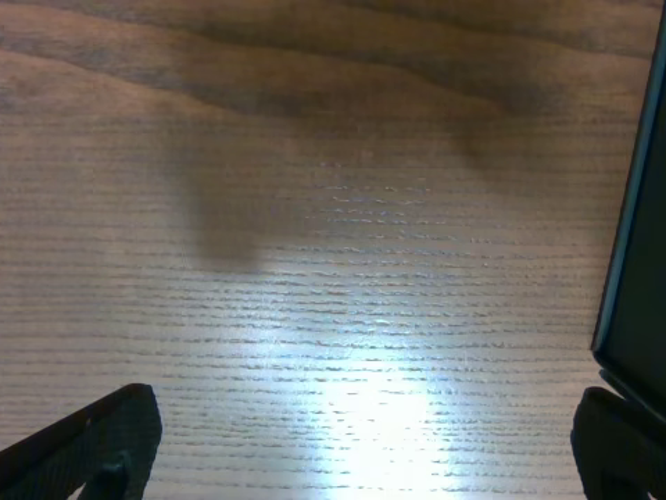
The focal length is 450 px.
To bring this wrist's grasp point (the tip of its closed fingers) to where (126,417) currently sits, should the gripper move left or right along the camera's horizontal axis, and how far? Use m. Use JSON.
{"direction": "left", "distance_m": 0.045}

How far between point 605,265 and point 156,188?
0.152 m

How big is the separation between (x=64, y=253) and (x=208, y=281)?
47 mm

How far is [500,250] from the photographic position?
0.486 feet

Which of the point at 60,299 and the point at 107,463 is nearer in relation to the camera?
the point at 107,463

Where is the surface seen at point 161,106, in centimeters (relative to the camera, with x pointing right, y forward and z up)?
(-5.2, 14.0, 4.4)

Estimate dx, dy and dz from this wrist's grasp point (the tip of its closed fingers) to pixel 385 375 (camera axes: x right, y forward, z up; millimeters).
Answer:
(13, 65, -11)

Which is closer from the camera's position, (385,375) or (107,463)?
(107,463)

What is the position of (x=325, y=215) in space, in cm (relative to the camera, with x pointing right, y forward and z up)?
(-0.2, 14.7, 1.1)

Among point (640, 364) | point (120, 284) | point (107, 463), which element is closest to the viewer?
point (107, 463)

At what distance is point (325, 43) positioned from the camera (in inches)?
5.30

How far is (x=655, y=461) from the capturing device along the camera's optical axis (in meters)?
0.064

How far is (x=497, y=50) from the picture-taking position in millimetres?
134

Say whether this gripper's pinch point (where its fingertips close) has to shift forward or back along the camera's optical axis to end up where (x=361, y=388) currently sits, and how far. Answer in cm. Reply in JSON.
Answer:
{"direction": "forward", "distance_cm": 6.6}

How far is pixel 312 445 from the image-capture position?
0.167m

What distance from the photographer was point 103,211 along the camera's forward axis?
148mm

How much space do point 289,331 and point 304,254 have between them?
2.8 cm

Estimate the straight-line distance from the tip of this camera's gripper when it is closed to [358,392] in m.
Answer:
0.069

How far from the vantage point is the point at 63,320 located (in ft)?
0.515

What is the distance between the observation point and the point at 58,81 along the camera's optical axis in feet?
0.456

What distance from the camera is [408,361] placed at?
0.158 metres

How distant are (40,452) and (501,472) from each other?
6.21 inches

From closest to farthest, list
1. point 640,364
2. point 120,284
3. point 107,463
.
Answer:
point 107,463 → point 640,364 → point 120,284

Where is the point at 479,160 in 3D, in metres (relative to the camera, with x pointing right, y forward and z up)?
(0.047, 0.141, 0.029)

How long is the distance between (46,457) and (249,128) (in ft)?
0.330

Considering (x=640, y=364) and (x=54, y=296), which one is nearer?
(x=640, y=364)
